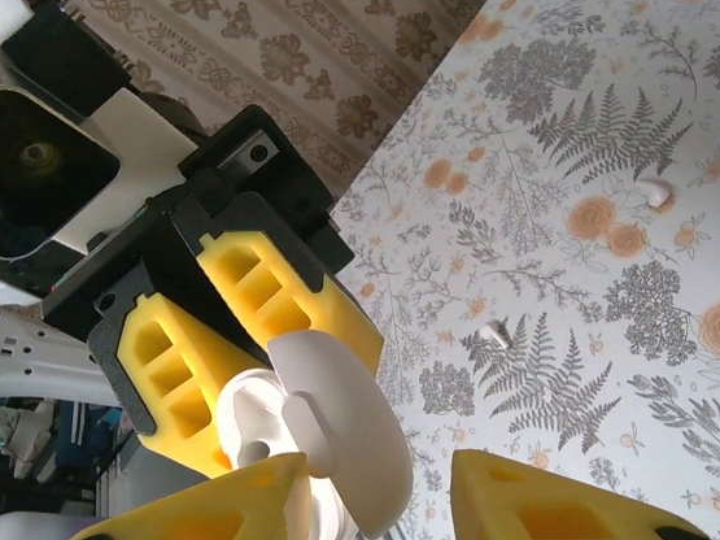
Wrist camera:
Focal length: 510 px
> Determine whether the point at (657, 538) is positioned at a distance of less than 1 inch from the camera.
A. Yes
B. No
B. No
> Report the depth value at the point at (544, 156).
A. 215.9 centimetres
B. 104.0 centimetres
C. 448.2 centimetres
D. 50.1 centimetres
D. 50.1 centimetres
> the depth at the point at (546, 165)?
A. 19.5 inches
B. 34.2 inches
A. 19.5 inches
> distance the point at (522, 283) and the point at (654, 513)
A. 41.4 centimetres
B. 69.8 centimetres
A. 41.4 centimetres
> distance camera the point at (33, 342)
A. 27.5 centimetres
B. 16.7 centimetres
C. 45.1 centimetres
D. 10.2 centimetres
C. 45.1 centimetres
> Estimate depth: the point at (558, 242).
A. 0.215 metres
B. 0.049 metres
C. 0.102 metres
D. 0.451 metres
D. 0.451 metres
